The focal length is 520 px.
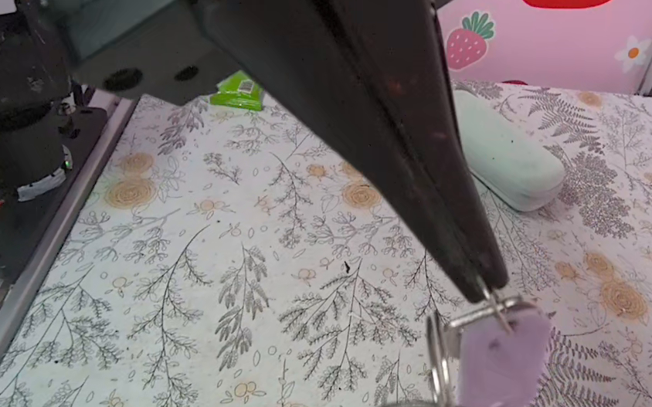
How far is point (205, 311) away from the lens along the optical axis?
0.427 m

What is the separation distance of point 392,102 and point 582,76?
0.786m

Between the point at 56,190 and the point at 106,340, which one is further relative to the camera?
the point at 56,190

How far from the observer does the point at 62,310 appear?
0.429 metres

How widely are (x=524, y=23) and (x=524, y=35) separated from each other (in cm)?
1.7

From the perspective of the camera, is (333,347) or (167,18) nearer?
(167,18)

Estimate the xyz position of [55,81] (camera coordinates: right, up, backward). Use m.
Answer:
(-0.194, 0.089, -0.445)

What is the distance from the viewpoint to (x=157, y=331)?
416 millimetres

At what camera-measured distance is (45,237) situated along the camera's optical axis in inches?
18.65

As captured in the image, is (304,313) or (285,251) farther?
(285,251)

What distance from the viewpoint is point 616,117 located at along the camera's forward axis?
0.664 meters

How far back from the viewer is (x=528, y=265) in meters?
0.462

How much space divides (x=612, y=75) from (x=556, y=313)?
50.9cm

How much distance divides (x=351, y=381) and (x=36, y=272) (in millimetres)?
245

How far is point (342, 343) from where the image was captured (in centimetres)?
40.6

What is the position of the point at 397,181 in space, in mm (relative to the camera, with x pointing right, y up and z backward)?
(15, 4, -106)

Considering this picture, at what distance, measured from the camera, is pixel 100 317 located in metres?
0.425
